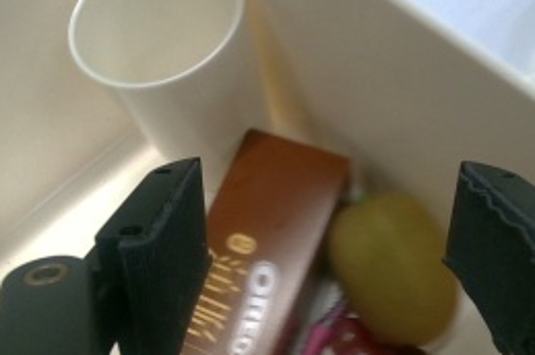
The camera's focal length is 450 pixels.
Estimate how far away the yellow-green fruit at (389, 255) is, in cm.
19.2
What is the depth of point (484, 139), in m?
0.129
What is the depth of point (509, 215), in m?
0.087
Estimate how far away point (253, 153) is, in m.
0.211
